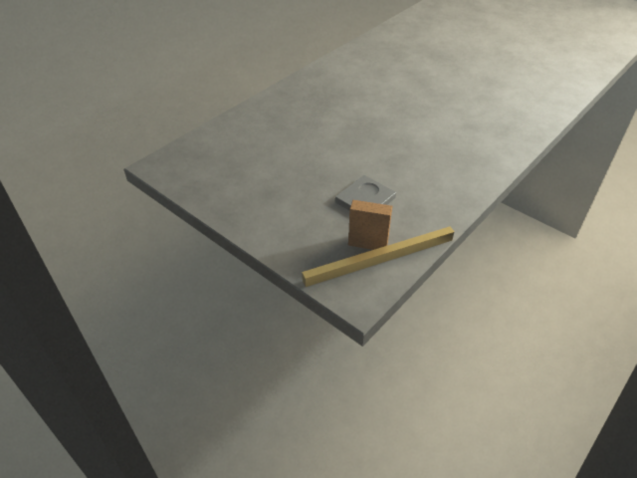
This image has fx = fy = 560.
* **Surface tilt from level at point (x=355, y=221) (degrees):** 90
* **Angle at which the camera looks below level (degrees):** 46
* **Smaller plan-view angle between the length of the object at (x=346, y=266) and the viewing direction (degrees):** 68
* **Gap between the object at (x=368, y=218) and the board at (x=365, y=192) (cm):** 3.7
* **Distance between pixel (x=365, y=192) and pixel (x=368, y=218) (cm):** 12.9
